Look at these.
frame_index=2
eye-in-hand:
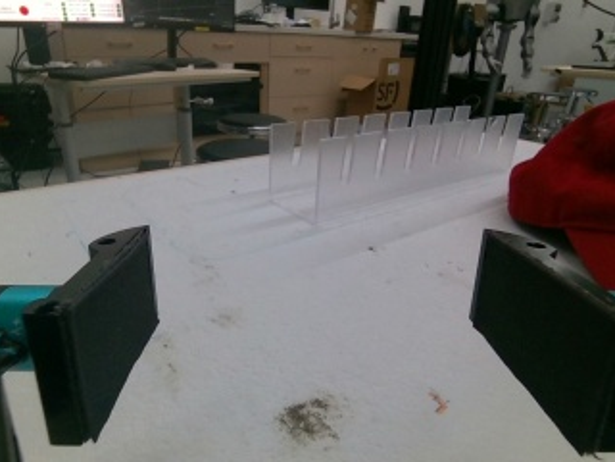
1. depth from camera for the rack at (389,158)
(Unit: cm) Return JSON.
{"result_cm": 36.5}
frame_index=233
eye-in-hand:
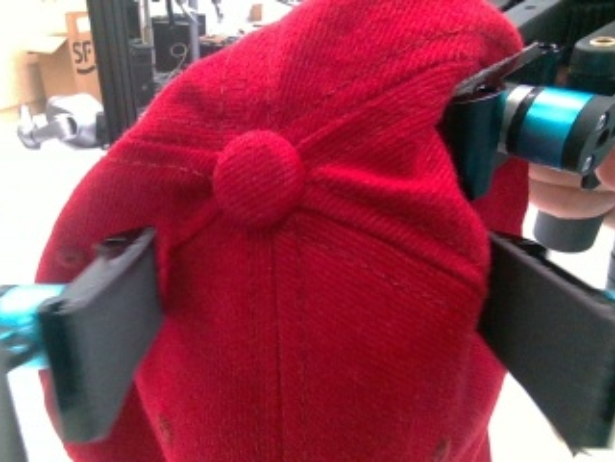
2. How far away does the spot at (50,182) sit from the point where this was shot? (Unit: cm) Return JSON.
{"result_cm": 191.6}
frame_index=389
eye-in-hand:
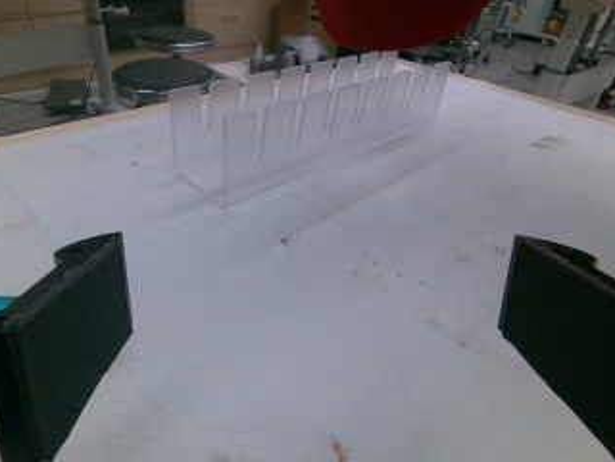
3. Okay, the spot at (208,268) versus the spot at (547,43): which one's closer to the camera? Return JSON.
{"result": "spot at (208,268)"}
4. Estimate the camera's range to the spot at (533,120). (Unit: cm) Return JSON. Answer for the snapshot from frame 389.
{"result_cm": 52.6}
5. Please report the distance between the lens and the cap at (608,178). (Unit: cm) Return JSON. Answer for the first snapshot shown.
{"result_cm": 32.8}
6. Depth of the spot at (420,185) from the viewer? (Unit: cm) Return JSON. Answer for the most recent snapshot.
{"result_cm": 35.7}
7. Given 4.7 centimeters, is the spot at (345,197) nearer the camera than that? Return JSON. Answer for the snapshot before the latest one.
{"result": false}
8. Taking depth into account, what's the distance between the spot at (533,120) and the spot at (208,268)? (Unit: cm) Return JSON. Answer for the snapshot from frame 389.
{"result_cm": 46.1}
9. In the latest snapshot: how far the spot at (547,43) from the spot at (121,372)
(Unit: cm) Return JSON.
{"result_cm": 451.4}
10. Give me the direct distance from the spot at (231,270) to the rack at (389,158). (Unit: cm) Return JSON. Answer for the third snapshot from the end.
{"result_cm": 17.8}
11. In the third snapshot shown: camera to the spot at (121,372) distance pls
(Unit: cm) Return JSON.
{"result_cm": 18.3}
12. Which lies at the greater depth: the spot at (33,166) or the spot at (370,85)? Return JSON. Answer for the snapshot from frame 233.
{"result": "spot at (33,166)"}
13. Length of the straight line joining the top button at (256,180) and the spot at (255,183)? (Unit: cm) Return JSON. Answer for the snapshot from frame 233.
{"result_cm": 0.1}
